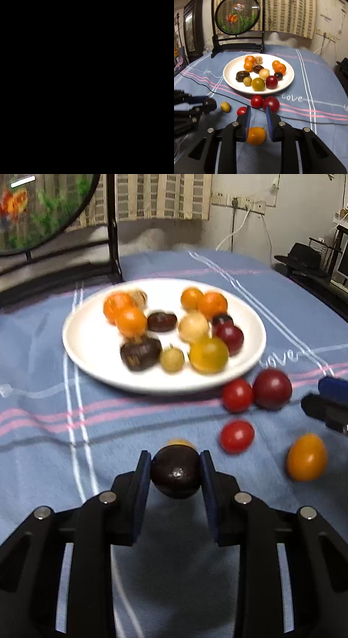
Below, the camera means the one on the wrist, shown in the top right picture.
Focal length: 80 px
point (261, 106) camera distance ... 21cm
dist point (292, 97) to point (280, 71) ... 10cm
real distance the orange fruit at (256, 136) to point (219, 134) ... 8cm
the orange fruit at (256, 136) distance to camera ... 12cm
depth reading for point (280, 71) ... 28cm
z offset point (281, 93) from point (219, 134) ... 18cm
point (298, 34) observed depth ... 70cm
